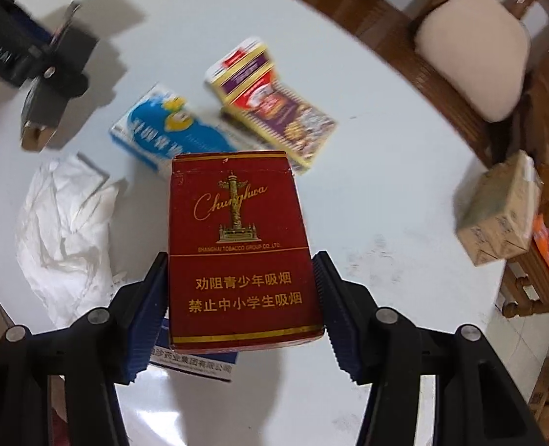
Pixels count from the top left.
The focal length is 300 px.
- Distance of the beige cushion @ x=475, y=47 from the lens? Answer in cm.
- 66.0 cm
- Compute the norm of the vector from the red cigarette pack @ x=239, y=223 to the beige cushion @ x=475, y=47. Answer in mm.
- 994 mm
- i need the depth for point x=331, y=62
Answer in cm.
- 30.9 cm
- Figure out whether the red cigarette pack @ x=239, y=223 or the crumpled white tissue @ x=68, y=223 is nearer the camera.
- The red cigarette pack
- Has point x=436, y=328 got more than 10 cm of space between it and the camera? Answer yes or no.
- Yes
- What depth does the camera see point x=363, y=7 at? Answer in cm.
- 77.1 cm
